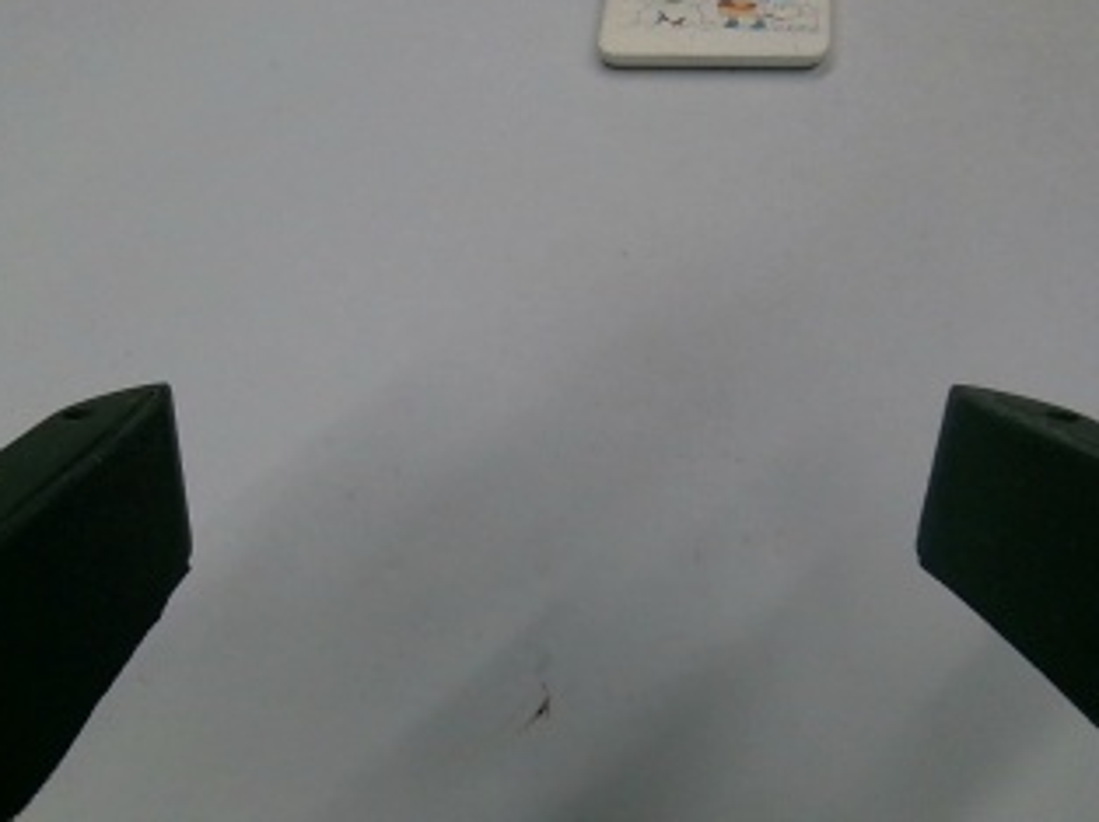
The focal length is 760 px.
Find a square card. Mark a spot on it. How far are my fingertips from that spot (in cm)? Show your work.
Where the fingertips would meet: at (562, 453), depth ~ 11.4 cm
Square card: at (673, 26), depth ~ 19.6 cm
Ahead = object depth - fingertip depth = 19.6 - 11.4 = 8.2 cm
Right of the fingertips ~ 3.6 cm
Down from the fingertips ~ -10.5 cm
Straight-line distance = sqrt(ahead**2 + right**2 + down**2) = sqrt(8.2**2 + 3.6**2 + (-10.5)**2) = 13.8 cm
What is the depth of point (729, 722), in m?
0.126
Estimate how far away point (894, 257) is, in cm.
16.2
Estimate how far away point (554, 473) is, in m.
0.151
